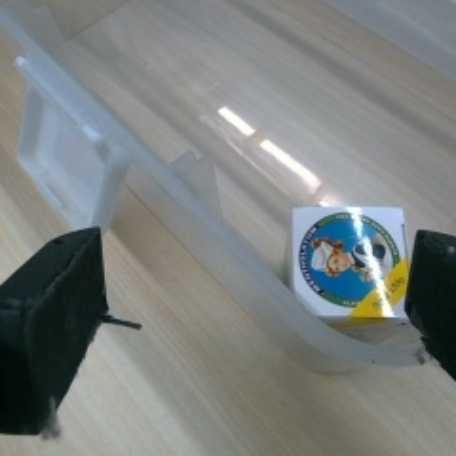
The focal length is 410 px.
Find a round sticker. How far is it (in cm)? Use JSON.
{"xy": [346, 251], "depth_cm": 15.9}
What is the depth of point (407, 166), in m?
0.249
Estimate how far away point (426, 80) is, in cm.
27.4
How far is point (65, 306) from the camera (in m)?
0.075
